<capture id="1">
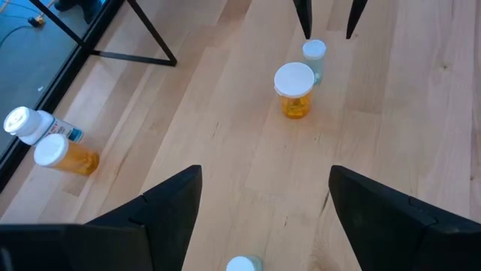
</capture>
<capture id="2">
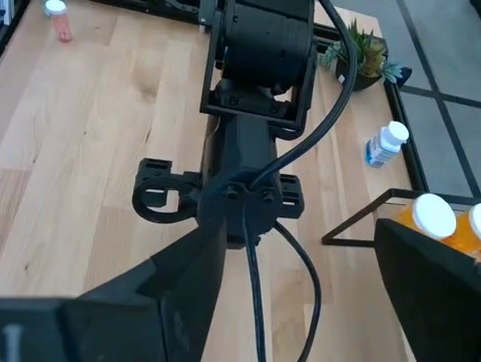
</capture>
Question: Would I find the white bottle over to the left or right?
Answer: right

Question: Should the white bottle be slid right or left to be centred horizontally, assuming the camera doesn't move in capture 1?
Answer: right

